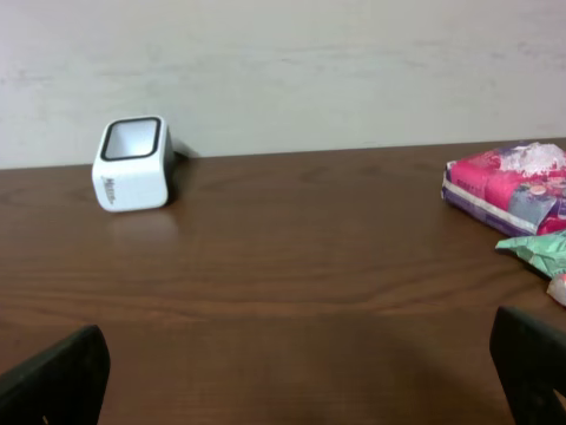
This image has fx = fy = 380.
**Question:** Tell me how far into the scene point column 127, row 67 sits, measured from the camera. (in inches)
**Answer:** 21.5

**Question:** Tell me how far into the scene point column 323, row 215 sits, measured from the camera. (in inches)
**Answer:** 17.8

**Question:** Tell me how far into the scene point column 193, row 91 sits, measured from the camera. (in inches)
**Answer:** 22.1

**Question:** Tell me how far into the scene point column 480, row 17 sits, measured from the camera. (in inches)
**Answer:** 19.9

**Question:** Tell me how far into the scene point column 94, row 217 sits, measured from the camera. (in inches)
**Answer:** 19.0

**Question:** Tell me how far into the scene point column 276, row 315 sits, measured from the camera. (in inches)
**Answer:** 12.7

